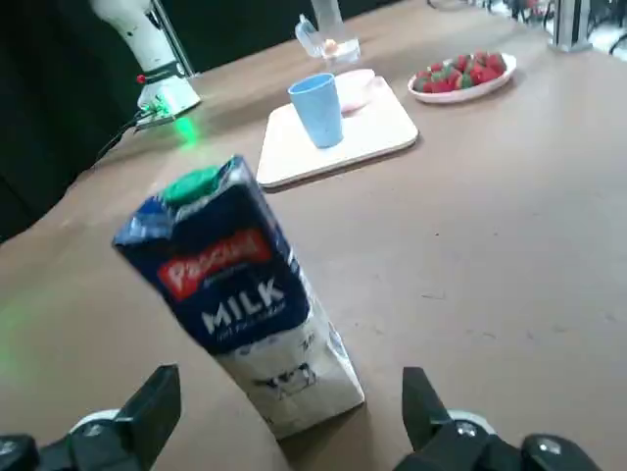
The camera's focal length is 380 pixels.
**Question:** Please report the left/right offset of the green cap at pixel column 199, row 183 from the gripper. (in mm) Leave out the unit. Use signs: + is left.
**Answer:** +51

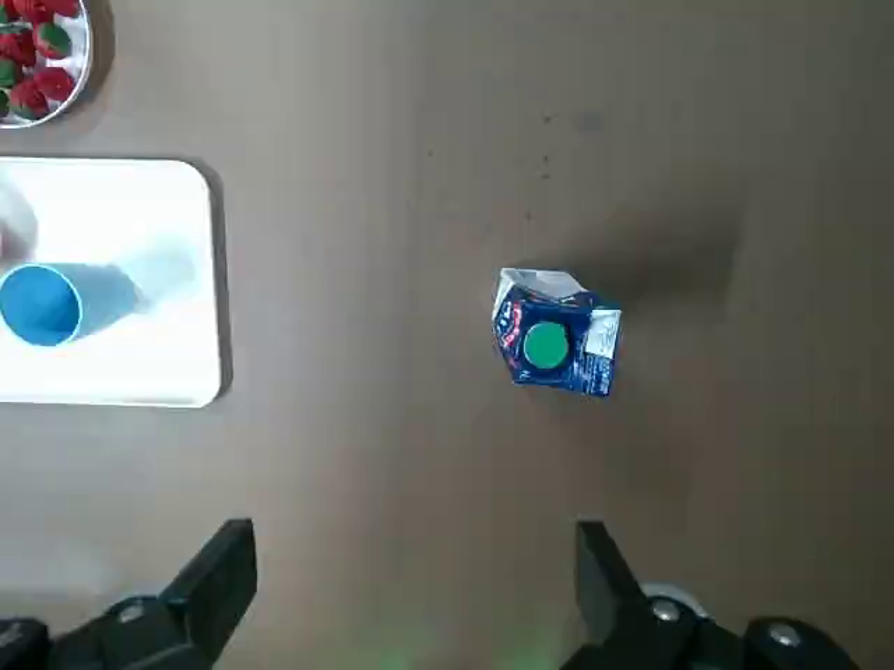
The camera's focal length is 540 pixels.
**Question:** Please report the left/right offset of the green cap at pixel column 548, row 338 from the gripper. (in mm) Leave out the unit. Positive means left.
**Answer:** -80

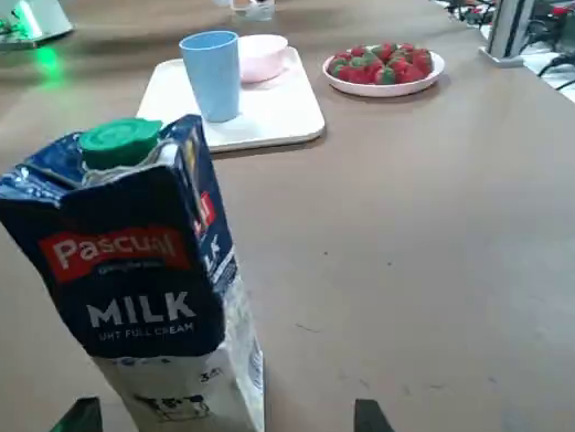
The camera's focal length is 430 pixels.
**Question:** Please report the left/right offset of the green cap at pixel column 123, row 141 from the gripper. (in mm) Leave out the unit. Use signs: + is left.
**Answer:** +43

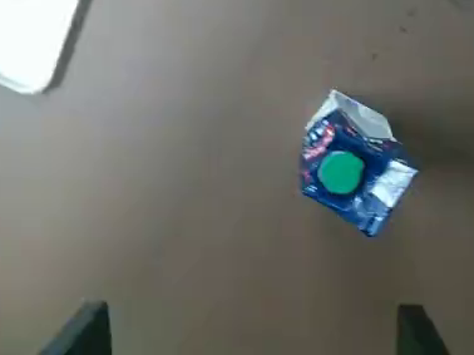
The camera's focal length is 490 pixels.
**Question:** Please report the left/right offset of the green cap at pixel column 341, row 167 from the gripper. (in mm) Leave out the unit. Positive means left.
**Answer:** -54

